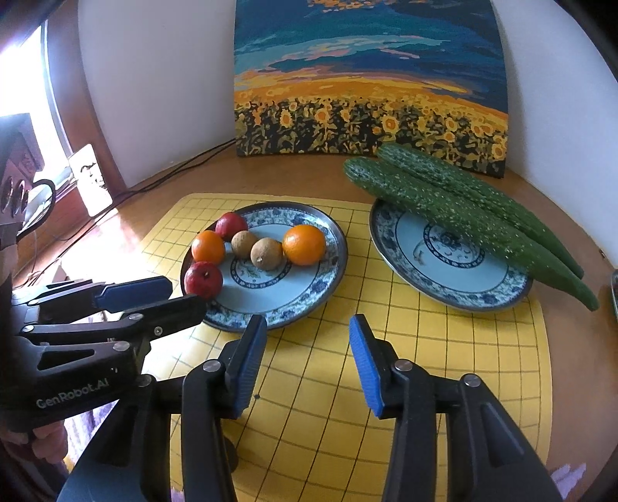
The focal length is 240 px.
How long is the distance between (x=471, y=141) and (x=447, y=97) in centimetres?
8.3

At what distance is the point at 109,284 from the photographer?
0.12 m

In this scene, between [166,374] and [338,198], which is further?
[338,198]

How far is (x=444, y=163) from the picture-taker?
0.664 ft

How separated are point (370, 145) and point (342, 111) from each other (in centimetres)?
7.3

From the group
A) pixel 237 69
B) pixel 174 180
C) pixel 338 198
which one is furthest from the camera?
pixel 174 180

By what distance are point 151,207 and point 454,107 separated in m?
0.53

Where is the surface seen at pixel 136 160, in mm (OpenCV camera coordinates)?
(-395, -225, 401)

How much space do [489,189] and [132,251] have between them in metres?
0.42

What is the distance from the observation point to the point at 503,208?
0.531 ft

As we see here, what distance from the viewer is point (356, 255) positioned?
0.683 ft

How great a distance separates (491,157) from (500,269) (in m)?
0.25

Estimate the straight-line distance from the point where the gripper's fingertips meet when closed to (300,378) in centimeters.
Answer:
4.3

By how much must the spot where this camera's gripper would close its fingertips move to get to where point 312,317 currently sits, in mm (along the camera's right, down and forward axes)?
(1, 7, 42)

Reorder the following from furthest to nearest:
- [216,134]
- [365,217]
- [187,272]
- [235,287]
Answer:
[216,134]
[365,217]
[235,287]
[187,272]

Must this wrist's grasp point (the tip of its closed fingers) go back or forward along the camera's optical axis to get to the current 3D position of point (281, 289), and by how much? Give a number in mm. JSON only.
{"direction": "forward", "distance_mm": 56}

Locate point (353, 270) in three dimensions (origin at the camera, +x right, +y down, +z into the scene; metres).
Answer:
(0.037, 0.009, 0.197)

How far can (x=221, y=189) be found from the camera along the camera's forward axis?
329 millimetres

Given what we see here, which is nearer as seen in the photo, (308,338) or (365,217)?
(308,338)

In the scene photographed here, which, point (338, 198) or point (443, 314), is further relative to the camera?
point (338, 198)

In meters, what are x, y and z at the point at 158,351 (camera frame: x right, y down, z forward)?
(-0.124, 0.076, 0.158)

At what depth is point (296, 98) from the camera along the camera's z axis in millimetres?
333

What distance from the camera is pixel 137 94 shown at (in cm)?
30.5

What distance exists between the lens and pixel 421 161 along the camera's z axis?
0.707ft

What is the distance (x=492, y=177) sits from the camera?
30.1cm

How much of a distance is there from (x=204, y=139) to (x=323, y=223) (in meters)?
0.40

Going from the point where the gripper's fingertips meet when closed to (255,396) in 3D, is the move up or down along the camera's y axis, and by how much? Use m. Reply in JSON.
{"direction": "down", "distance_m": 0.053}
